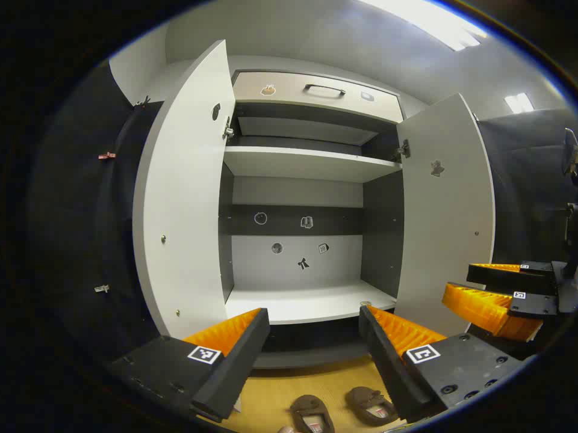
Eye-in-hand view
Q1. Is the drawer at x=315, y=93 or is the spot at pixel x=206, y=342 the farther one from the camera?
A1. The drawer at x=315, y=93.

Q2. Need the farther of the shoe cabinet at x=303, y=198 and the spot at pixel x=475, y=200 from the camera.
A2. My answer is the shoe cabinet at x=303, y=198.

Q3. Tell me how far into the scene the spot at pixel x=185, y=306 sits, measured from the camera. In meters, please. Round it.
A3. 0.19 m, roughly.

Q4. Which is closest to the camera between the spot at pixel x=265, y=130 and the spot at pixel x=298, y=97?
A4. The spot at pixel x=298, y=97 is closer.

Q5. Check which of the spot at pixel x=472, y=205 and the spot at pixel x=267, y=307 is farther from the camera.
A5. My answer is the spot at pixel x=267, y=307.

